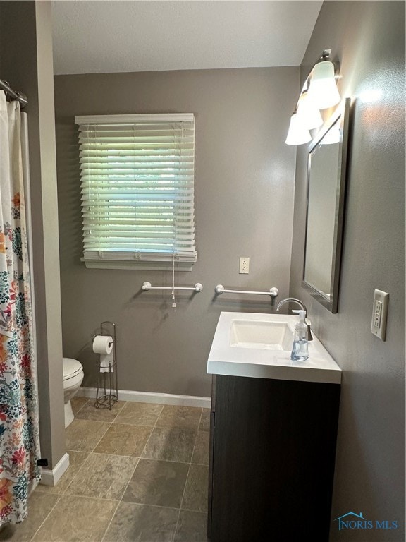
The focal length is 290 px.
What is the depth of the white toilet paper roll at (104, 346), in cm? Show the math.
Opposite edges: (92, 344), (113, 344)
Actual span: about 16.4 cm
Apparent span = 113 - 92 = 21 px
Depth = focal length * actual span / apparent span = 290 * 16.4 / 21 = 226.5 cm
